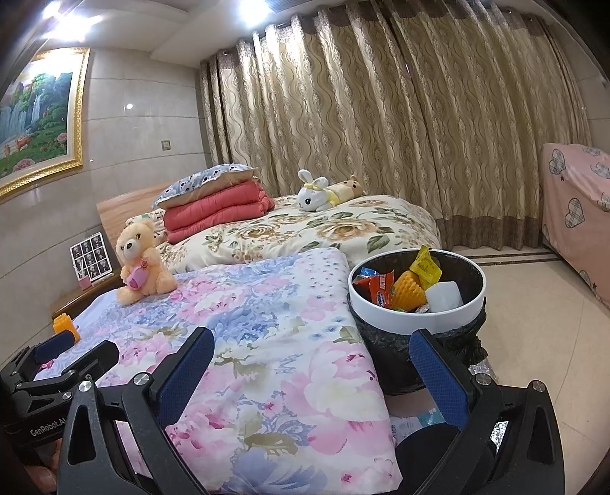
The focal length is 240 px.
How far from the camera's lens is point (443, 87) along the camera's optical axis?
1105 mm

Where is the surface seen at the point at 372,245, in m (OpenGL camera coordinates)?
(0.159, 0.043, -0.586)

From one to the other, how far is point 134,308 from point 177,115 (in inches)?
76.67

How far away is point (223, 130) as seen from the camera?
5.774 ft

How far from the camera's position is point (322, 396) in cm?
18.9

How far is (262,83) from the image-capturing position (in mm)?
1499

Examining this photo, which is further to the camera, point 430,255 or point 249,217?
point 249,217

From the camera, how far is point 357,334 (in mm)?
267

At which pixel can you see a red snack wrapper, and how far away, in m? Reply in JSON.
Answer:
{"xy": [376, 288], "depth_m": 0.302}

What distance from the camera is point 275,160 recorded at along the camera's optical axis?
66.77 inches

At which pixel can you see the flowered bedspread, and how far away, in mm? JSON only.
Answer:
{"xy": [266, 326], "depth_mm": 319}

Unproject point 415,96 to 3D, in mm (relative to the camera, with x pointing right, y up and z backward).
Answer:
(726, 1142, -1199)

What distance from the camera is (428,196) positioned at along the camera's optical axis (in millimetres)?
1432

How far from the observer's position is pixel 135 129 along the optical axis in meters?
1.189

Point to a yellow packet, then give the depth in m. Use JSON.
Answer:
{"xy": [428, 267], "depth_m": 0.335}

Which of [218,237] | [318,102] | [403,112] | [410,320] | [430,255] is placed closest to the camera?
[410,320]

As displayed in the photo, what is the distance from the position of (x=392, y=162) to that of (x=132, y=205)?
178.5 cm

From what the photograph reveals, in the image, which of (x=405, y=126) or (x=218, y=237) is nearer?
(x=218, y=237)

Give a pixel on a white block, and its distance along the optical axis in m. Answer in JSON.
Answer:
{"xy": [443, 296], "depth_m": 0.278}

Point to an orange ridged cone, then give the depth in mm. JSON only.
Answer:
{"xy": [408, 290], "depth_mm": 330}

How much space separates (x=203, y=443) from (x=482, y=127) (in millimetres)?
1968

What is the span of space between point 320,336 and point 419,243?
0.430 metres

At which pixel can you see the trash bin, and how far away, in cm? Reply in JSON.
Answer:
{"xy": [416, 323], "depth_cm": 22.2}
